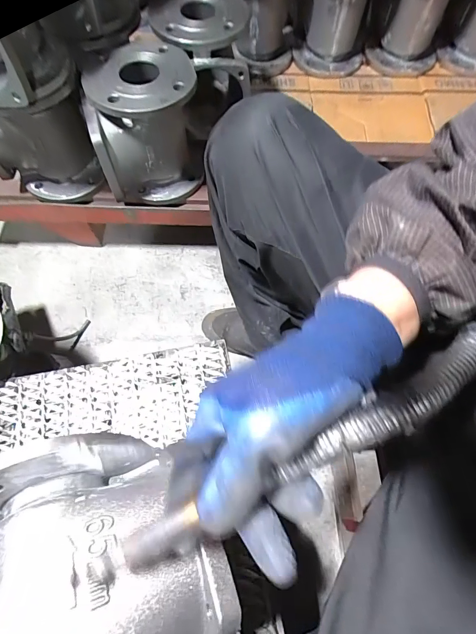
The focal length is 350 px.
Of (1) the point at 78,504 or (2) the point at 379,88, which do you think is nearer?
(1) the point at 78,504

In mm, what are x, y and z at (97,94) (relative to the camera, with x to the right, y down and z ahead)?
(-210, -334, 519)

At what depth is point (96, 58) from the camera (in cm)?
55.3

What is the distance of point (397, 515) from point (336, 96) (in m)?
0.919

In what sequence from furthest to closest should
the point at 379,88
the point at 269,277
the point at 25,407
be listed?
the point at 379,88 → the point at 25,407 → the point at 269,277

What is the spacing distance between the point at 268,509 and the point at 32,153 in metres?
0.687

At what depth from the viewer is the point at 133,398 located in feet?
1.497

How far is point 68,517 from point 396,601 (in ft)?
0.822

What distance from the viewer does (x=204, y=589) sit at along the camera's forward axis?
0.251 m

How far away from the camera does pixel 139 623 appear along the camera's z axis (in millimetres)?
229

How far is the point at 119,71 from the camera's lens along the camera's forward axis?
538 mm

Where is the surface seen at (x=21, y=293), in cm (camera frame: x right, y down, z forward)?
(-45.9, -5.0, 73.1)

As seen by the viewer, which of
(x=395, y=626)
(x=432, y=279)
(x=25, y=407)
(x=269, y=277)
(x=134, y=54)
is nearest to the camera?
(x=432, y=279)

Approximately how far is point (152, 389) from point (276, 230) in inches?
10.44

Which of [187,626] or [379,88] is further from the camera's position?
[379,88]

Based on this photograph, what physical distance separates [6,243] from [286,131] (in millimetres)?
760

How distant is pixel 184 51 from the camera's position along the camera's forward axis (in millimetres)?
589

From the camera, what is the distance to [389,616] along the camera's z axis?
0.244 meters

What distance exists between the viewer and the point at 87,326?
70.9cm

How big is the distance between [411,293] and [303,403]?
107mm

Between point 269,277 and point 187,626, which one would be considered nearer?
point 187,626

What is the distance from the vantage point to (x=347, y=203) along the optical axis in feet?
1.061

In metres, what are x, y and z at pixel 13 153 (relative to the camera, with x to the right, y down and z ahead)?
(-0.393, -0.287, 0.606)
